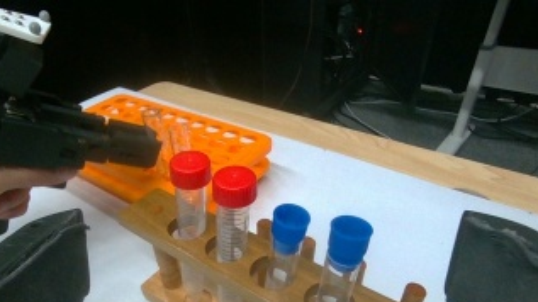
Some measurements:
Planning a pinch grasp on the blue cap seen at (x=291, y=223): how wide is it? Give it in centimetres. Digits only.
1.4
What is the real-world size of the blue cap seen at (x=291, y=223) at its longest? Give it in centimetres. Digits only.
2.2
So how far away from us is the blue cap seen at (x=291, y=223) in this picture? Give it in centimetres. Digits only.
15.8
